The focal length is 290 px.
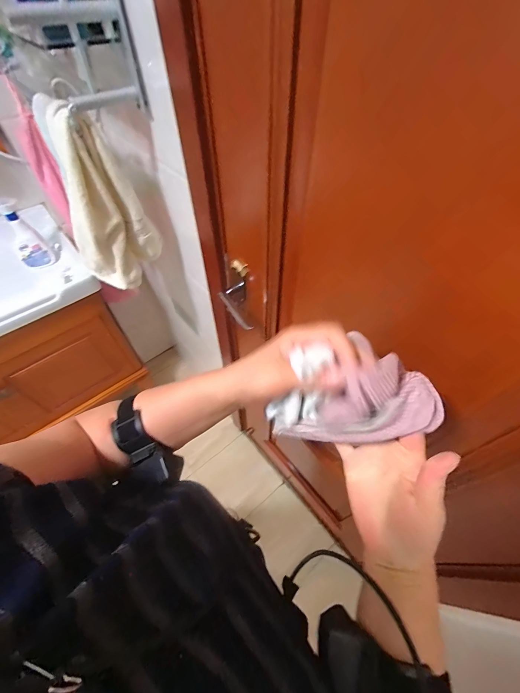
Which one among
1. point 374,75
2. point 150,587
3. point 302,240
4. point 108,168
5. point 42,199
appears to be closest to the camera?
point 150,587

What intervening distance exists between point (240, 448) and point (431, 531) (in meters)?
1.292

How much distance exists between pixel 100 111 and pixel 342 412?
0.879 m

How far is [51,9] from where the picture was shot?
15.22 inches

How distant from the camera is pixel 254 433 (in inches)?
55.20

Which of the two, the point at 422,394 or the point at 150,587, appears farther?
the point at 422,394

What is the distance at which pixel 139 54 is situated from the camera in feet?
1.706

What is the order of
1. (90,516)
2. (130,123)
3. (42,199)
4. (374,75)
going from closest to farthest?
(90,516) < (374,75) < (130,123) < (42,199)

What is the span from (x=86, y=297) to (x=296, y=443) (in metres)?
1.058

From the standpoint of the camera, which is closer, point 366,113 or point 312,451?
point 366,113

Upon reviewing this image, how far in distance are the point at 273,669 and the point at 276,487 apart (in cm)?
120.1

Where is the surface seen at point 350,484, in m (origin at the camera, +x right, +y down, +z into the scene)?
(0.094, 0.142, 0.302)

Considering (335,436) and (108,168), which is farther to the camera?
(108,168)

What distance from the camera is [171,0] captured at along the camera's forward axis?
0.416 metres

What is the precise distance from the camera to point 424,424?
0.838 ft

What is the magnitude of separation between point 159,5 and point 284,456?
1418 millimetres

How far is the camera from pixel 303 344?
268 mm

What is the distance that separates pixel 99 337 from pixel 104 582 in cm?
106.7

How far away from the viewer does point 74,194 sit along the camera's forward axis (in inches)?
22.84

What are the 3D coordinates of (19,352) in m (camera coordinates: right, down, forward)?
(-0.770, 0.020, 0.939)

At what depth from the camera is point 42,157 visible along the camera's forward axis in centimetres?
78.0

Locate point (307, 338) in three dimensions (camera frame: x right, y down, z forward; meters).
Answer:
(0.043, -0.007, 0.269)

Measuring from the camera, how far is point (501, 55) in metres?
0.290
